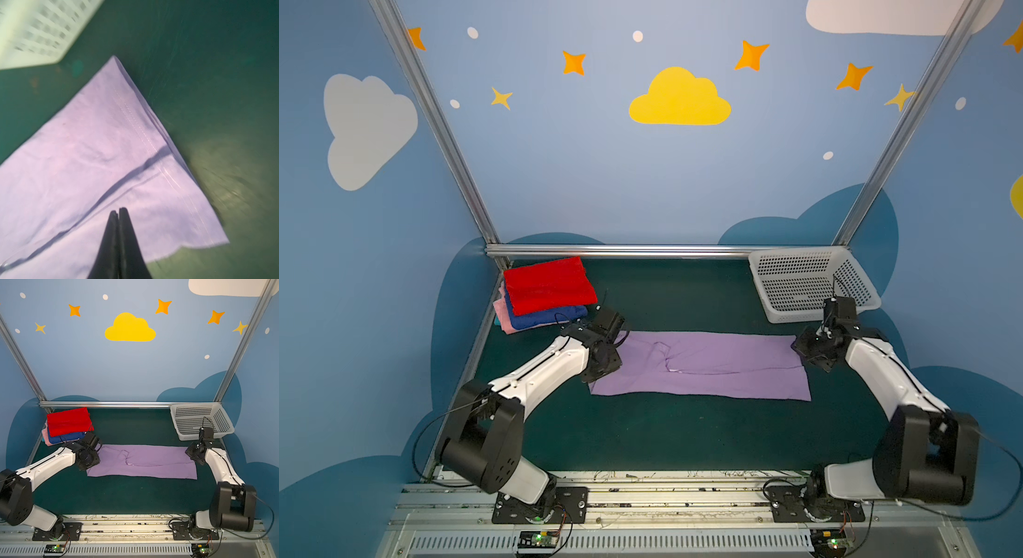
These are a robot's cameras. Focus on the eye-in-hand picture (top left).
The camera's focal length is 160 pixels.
| more distant of the spot at pixel (232, 151) / the lavender t-shirt seen at (84, 169) | The lavender t-shirt seen at (84, 169) |
| depth to the spot at pixel (17, 152) | 20.6 cm |
| farther object (the spot at pixel (6, 162) | the spot at pixel (278, 33)) | The spot at pixel (6, 162) |
